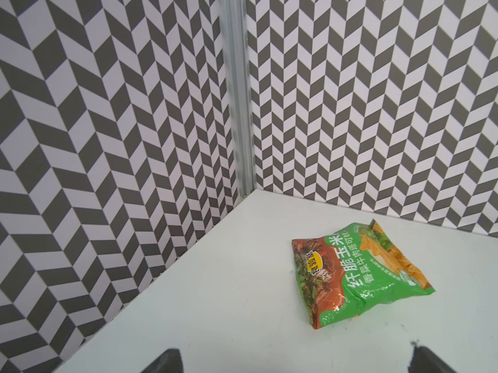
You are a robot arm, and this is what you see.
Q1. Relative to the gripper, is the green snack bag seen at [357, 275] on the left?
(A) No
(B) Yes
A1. A

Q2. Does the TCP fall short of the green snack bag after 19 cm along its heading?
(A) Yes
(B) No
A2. B

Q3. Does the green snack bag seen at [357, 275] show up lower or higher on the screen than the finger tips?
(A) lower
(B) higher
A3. B

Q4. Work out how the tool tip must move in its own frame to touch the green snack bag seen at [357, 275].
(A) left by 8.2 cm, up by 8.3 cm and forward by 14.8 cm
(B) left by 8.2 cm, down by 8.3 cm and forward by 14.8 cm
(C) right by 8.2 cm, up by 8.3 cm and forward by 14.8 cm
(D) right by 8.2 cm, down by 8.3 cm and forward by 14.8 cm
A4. D

